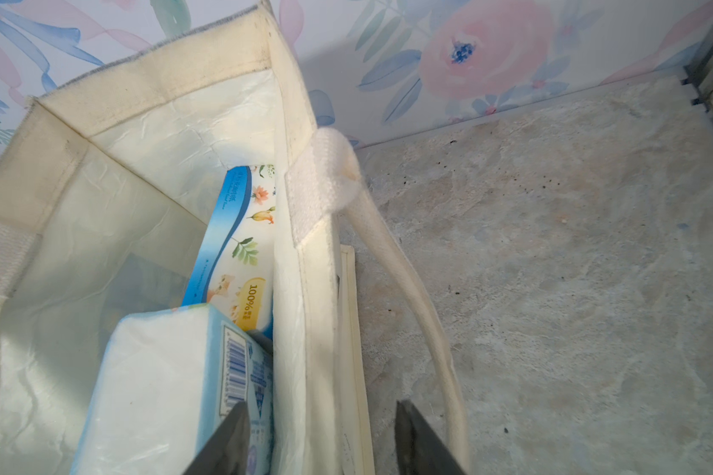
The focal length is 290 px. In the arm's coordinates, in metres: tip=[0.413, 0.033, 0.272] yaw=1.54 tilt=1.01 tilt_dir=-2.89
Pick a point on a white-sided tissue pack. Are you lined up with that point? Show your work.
White-sided tissue pack: pixel (183, 365)
Spot straight below the gripper: (330, 417)
Gap right in the image ≈ -0.069 m
Gap up in the image ≈ 0.019 m
Image right, in the arm's axes = (cos(yaw), sin(yaw)) = (cos(1.54), sin(1.54)) = (0.031, 1.000)
Image up, in the arm's axes = (-sin(yaw), cos(yaw)) = (-1.000, 0.031)
Move = gap right × image right + gap up × image up = -0.069 × (0.031, 1.000) + 0.019 × (-1.000, 0.031) = (-0.021, -0.068) m
New position = tip + move = (0.413, 0.033) + (-0.021, -0.068) = (0.392, -0.035) m
Length of the move = √((-0.021)² + (-0.068)²) = 0.071 m
Lined up (within 0.02 m)? 0.071 ≥ 0.02, so no
